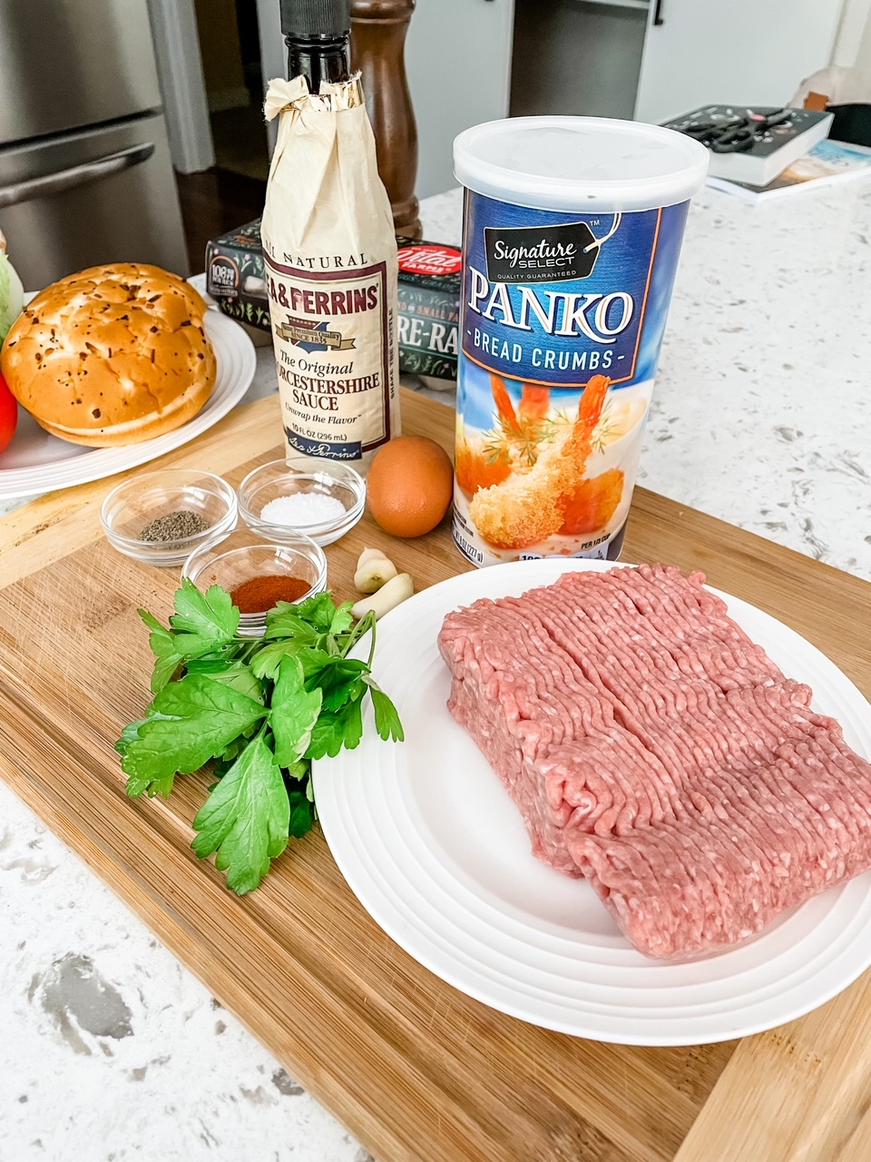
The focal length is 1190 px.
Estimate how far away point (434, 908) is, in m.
0.388
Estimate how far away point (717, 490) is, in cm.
60.8
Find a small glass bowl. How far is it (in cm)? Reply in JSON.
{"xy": [256, 564], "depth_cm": 52.8}
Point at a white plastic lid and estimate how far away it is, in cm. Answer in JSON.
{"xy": [580, 164], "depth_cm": 43.6}
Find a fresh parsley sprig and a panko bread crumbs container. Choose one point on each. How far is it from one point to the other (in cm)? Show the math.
Fresh parsley sprig: pixel (252, 718), depth ≈ 41.5 cm
Panko bread crumbs container: pixel (561, 327), depth ≈ 44.8 cm
Gap in the image plane ≈ 18.2 cm
Depth gap = 44.8 − 41.5 = 3.3 cm
Straight-line distance = √(gap in the image plane² + depth gap²) = √(18.2² + 3.3²) = 18.5 cm
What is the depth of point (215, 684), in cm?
41.5
